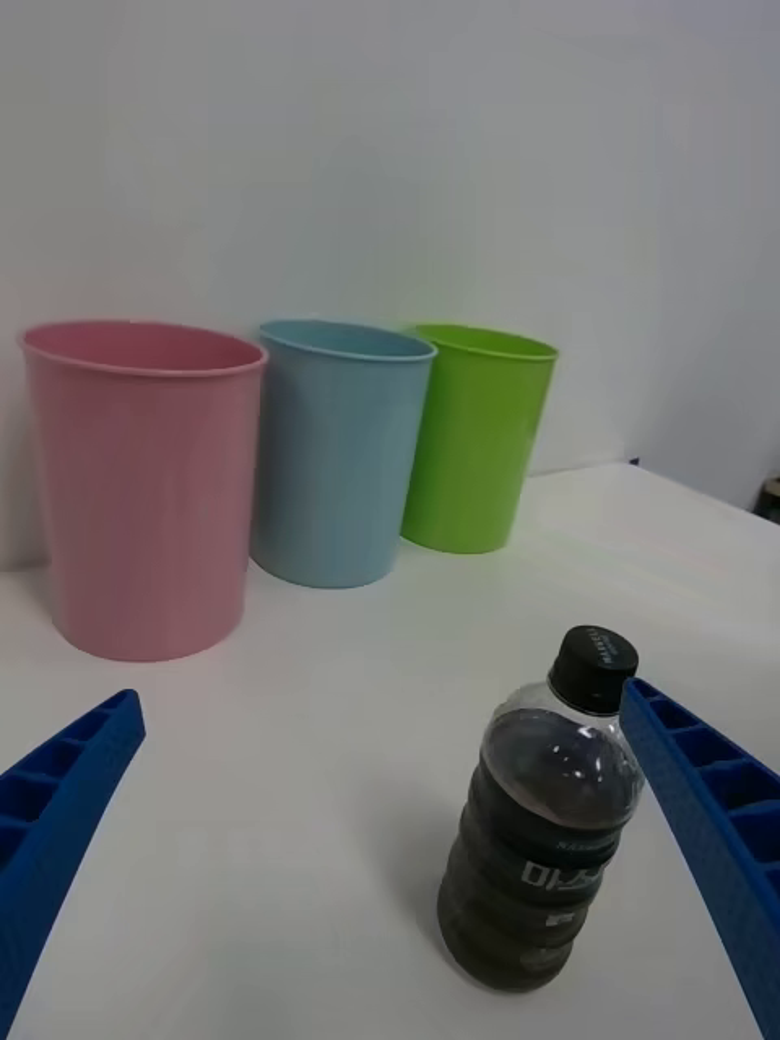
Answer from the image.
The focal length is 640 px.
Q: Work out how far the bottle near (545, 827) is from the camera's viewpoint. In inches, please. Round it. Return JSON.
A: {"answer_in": 10}
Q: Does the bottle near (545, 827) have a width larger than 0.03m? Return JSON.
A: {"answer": true}
